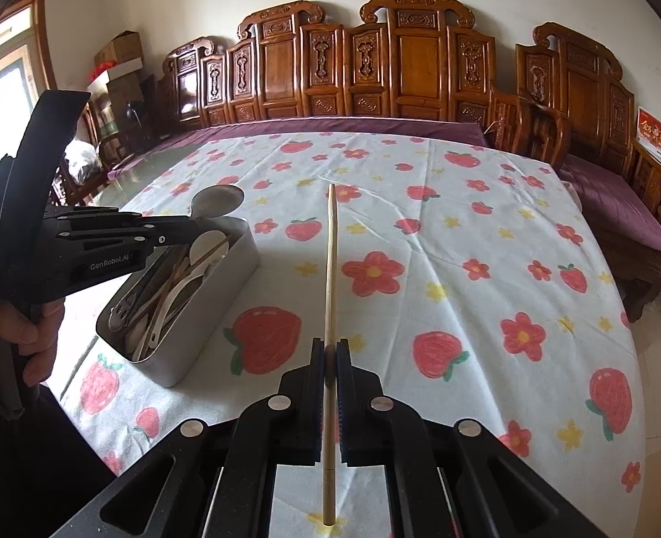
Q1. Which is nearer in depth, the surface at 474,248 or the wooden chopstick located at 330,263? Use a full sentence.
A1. Between the surface at 474,248 and the wooden chopstick located at 330,263, the one closer to the camera is the wooden chopstick located at 330,263.

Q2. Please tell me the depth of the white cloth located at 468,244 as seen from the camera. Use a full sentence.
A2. The white cloth located at 468,244 lies at roughly 32.9 centimetres from the camera.

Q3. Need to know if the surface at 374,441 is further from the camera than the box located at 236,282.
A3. no

